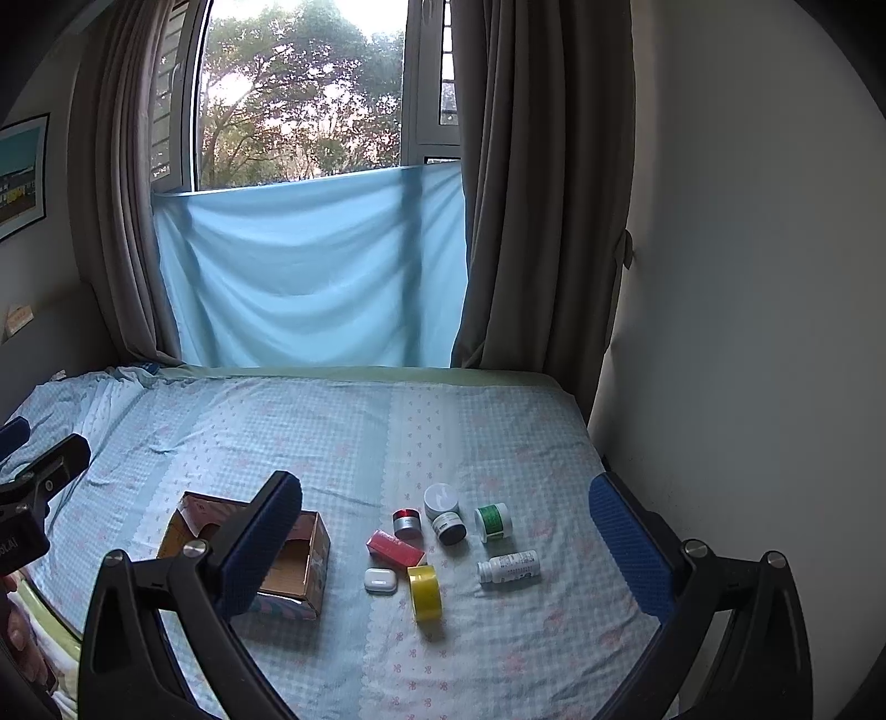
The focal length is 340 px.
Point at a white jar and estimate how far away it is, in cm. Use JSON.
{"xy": [441, 499], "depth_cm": 61.8}
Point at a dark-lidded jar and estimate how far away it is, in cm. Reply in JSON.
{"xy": [449, 529], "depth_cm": 55.6}
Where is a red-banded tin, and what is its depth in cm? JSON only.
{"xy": [407, 522], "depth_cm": 56.9}
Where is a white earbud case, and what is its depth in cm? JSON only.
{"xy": [381, 580], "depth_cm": 49.7}
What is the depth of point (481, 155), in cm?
71.4
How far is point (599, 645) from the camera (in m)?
0.38
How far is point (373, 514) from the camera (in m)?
0.62
